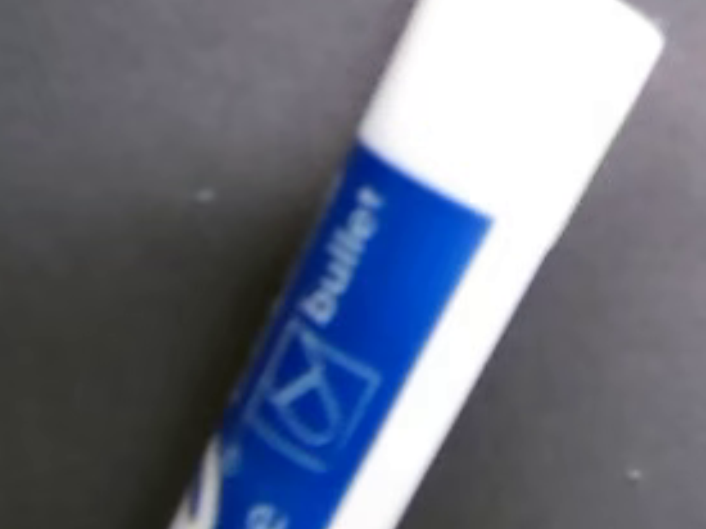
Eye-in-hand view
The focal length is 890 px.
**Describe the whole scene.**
A blurry close-up shows part of a white, tube-shaped object with a blue label, probably a marker, running diagonally through the view. The label has pale lettering, including the word "bullet", and a box-like symbol. The surface behind it is plain dark grey with a few small pale specks.

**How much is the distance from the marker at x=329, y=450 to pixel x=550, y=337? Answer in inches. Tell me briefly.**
Straight line: 0.9 inches.

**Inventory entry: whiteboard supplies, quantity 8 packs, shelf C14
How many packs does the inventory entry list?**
8 packs

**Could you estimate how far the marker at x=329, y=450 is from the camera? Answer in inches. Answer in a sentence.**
It's roughly 2.8 inches from the lens.

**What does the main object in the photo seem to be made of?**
It seems to be made of smooth plastic.

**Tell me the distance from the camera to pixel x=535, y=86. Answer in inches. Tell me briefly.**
About 2.4 inches from the camera.

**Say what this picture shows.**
A white marker-like object with a blue label lies at an angle on a dark grey surface.

